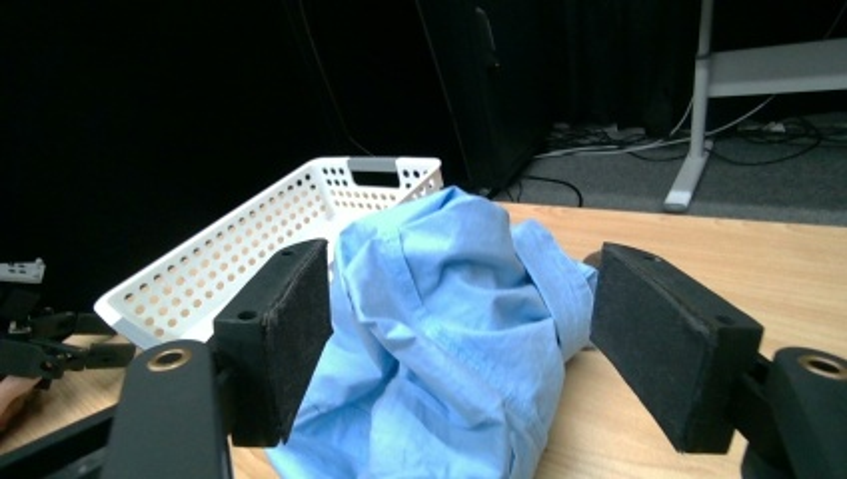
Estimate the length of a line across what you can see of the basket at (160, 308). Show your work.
Real span ≈ 29.7 cm
Edge pixels: (126, 336), (399, 158)
Apparent span = √((399 - 126)² + (336 - 158)²) = 326 px
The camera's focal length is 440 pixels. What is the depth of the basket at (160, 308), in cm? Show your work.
Distance = focal length · real span / apparent span = 440 · 29.7 / 326 = 40.1 cm
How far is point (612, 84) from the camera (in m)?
1.900
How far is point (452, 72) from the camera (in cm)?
142.4
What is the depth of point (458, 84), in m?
1.448
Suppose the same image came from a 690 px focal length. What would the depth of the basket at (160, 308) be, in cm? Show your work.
Distance = focal length · real span / apparent span = 690 · 29.7 / 326 = 62.9 cm
